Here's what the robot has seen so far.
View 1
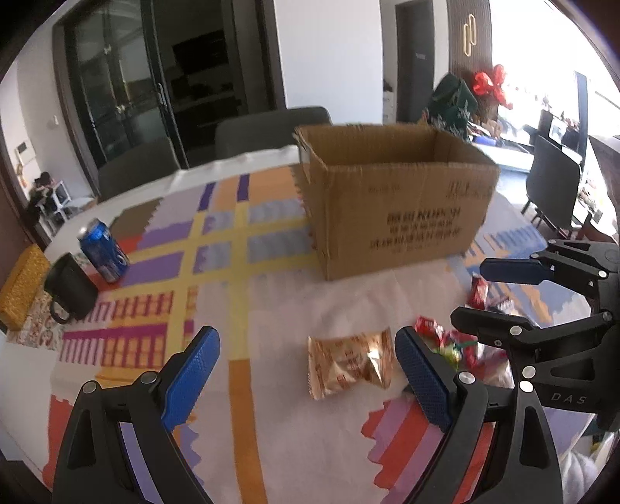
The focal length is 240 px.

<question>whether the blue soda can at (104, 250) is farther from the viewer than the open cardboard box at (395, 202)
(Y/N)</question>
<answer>Y.</answer>
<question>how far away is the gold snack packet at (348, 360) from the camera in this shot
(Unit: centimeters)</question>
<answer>19.2 centimetres.</answer>
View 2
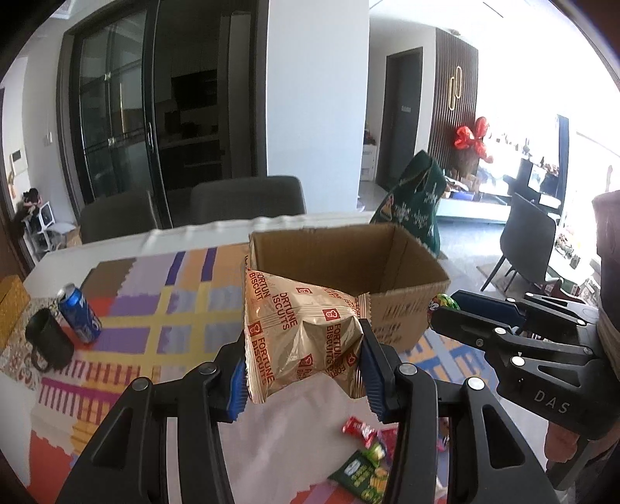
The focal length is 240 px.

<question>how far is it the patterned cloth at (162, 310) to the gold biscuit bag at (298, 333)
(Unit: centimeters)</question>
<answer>40.7 centimetres.</answer>
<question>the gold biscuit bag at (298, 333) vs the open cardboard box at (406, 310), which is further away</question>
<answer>The open cardboard box.</answer>
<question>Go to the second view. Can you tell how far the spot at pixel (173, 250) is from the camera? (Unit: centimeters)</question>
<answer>56.1 centimetres.</answer>
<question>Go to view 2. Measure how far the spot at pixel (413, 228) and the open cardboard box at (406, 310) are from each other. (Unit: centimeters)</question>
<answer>24.9 centimetres.</answer>
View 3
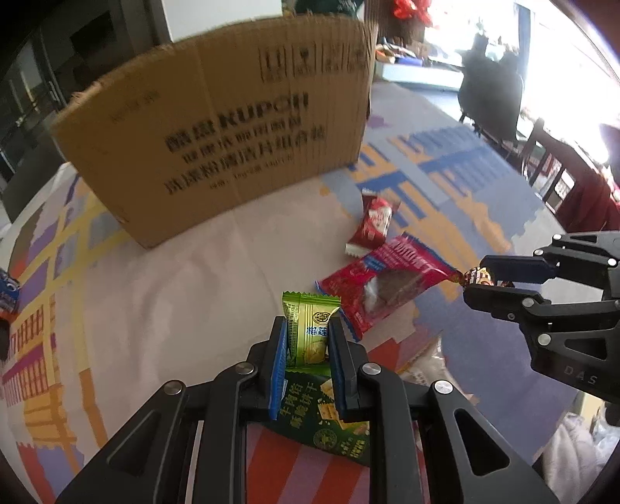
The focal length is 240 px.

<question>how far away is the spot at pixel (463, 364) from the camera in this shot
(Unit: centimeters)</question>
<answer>13.6 centimetres.</answer>
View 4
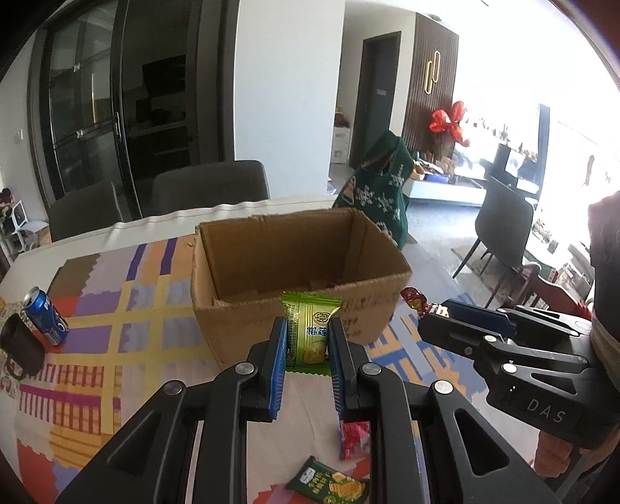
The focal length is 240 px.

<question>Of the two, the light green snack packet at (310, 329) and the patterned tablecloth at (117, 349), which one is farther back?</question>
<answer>The patterned tablecloth.</answer>
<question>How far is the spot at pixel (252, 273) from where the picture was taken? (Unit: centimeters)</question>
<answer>36.5 centimetres.</answer>
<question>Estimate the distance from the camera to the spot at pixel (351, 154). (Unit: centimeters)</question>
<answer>342.4 centimetres.</answer>
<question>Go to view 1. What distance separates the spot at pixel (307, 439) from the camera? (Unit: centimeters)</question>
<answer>17.4 centimetres.</answer>
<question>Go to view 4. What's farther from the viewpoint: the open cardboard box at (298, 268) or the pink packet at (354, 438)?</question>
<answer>The open cardboard box.</answer>
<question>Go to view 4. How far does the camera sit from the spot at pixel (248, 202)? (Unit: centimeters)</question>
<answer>69.8 centimetres.</answer>
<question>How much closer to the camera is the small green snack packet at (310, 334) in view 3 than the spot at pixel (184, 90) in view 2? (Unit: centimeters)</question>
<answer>223.6 centimetres.</answer>
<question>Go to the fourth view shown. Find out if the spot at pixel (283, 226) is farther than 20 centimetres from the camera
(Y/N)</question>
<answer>Y.</answer>
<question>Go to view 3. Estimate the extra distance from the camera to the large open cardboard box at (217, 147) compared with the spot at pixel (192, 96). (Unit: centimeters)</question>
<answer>4.1 centimetres.</answer>
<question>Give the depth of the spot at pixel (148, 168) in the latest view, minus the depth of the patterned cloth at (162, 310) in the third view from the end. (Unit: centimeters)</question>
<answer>219.8 centimetres.</answer>
